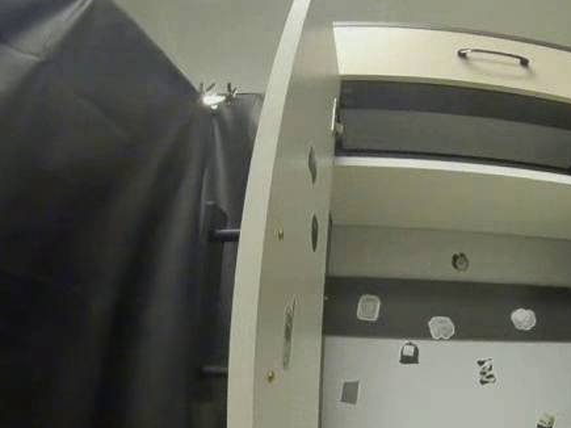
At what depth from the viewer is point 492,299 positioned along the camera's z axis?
654 millimetres

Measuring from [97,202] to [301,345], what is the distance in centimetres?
58.8

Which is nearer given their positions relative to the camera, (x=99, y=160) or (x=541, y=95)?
(x=541, y=95)

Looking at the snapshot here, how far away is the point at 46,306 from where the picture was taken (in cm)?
58.8

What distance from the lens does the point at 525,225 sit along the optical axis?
0.665m

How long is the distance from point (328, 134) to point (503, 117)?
355mm

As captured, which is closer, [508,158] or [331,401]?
[331,401]

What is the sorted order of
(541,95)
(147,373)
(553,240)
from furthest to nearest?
(147,373)
(553,240)
(541,95)

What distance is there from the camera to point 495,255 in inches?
27.25

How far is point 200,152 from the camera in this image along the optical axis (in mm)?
1164

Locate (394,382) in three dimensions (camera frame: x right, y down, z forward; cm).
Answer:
(17.9, 31.8, 63.0)

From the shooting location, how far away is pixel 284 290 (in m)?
0.270

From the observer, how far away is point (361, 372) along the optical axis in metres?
0.648

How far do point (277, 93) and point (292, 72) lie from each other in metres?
0.030

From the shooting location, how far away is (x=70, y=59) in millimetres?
639

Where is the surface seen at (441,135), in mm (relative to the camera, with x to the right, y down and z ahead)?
(278, -177, 735)

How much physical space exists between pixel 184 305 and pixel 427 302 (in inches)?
22.42

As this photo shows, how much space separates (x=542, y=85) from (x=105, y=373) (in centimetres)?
96.0

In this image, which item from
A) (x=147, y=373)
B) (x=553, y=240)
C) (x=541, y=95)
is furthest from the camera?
(x=147, y=373)

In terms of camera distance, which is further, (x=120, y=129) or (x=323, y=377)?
(x=120, y=129)

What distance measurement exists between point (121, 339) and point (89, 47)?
0.657m

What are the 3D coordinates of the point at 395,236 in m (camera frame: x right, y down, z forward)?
(0.198, 0.044, 0.739)

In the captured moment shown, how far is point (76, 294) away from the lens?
2.191 ft
